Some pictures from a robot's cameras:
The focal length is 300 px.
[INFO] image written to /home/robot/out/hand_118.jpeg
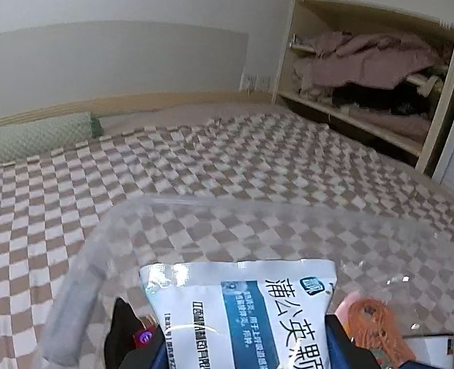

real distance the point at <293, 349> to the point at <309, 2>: 1545 mm
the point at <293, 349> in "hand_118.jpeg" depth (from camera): 93 mm
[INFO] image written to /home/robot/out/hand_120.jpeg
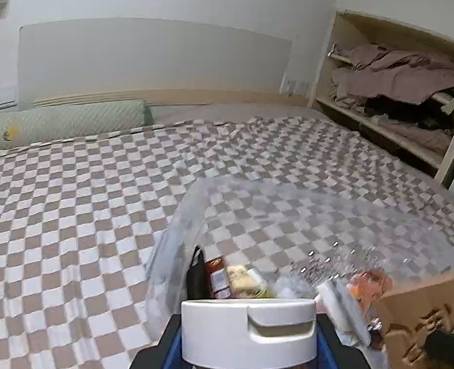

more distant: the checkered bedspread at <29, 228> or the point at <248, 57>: The point at <248, 57>
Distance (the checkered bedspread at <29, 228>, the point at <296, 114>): 1197 mm
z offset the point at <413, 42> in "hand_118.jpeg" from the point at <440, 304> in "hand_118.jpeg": 659 mm
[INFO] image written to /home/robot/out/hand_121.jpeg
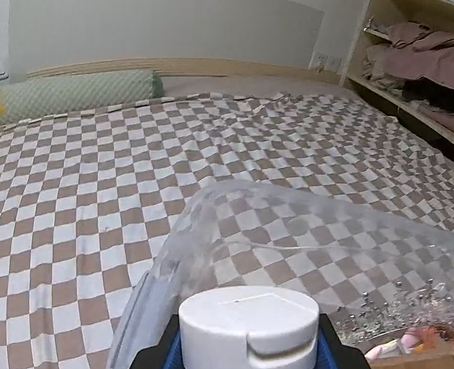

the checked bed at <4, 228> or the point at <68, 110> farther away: The point at <68, 110>
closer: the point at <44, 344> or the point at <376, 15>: The point at <44, 344>
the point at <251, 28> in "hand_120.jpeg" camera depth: 1213 mm
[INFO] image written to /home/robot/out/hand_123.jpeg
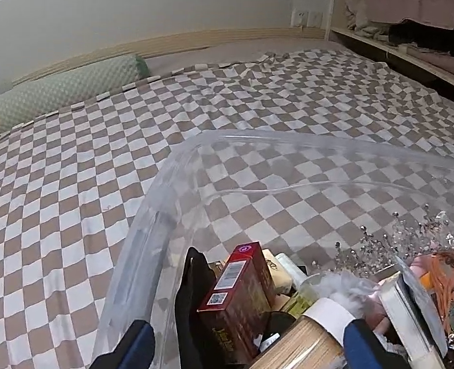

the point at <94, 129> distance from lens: 684 mm
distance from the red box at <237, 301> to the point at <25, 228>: 431 mm
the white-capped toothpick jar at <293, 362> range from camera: 165 mm
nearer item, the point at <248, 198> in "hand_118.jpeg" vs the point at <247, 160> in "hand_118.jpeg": The point at <248, 198> in "hand_118.jpeg"
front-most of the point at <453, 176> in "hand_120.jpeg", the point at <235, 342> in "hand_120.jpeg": The point at <235, 342> in "hand_120.jpeg"
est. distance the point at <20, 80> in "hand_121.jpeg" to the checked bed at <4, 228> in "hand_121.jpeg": 634 mm
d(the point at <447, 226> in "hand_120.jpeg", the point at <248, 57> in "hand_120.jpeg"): 1055 mm
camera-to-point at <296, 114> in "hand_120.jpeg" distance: 1382 mm
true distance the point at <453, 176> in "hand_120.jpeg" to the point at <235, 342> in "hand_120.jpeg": 1270 mm
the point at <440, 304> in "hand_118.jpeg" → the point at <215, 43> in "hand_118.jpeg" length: 1215 mm
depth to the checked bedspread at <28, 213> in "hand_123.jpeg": 463 mm
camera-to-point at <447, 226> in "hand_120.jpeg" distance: 780 mm
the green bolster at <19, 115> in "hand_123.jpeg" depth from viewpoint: 731 mm
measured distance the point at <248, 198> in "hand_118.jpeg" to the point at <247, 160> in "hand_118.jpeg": 210 mm
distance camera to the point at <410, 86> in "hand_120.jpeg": 1047 mm
